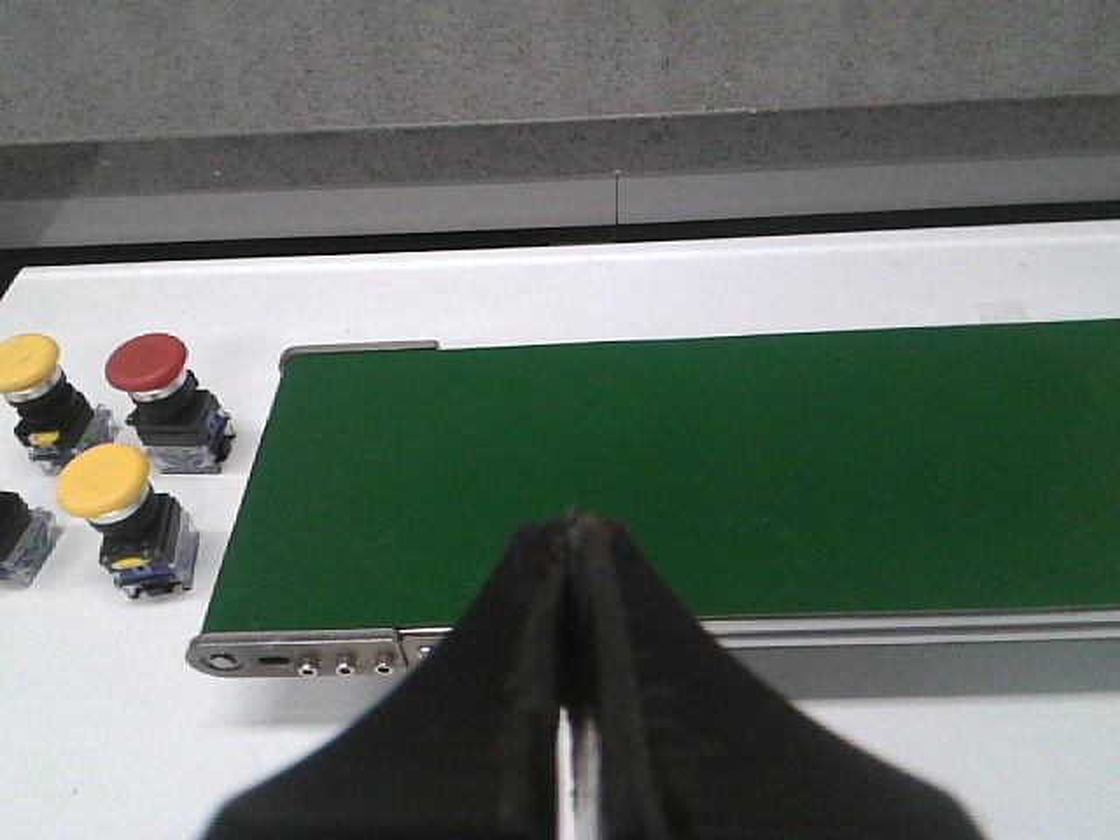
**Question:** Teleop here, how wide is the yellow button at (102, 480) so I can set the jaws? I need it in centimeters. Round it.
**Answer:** 4 cm.

